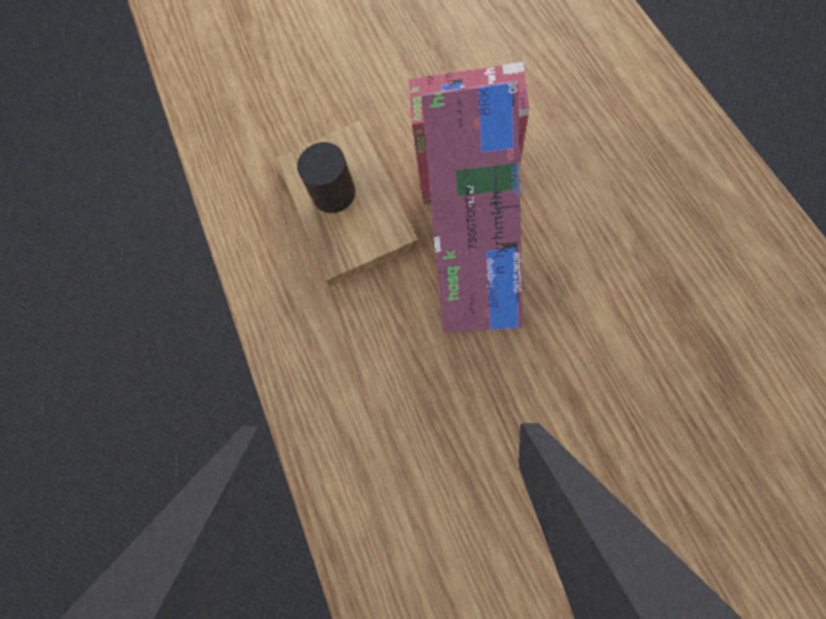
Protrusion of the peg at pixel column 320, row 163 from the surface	0.055 m
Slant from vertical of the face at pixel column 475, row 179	44°
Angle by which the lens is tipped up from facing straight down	19°
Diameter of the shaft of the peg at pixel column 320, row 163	0.046 m
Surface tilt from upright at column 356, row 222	90°
